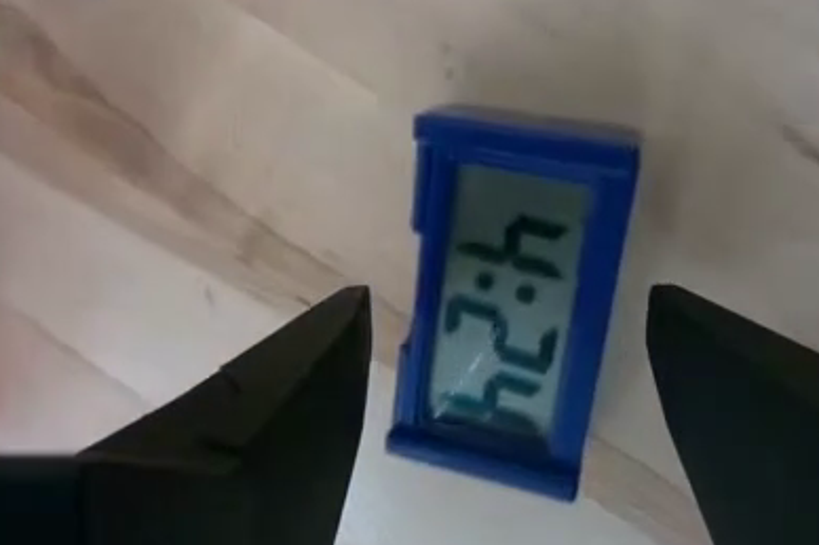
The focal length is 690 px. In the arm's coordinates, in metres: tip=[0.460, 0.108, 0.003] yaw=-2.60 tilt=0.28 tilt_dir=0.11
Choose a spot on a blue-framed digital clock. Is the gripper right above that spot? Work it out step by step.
Blue-framed digital clock: pixel (526, 180)
Where the gripper would land: (515, 309)
Gap right in the image ≈ 0.001 m
Gap up in the image ≈ 0.021 m
Image right, in the arm's axes = (cos(yaw), sin(yaw)) = (cos(-2.60), sin(-2.60)) = (-0.857, -0.516)
Image up, in the arm's axes = (-sin(yaw), cos(yaw)) = (0.516, -0.857)
Move = gap right · image right + gap up · image up = 0.001 · (-0.857, -0.516) + 0.021 · (0.516, -0.857) = (0.010, -0.019) m
Goal = tip + move = (0.460, 0.108) + (0.010, -0.019) = (0.470, 0.089) m
Length of the move = √(0.010² + (-0.019)²) = 0.021 m
Lined up (within 0.02 m)? 0.021 ≥ 0.02, so no
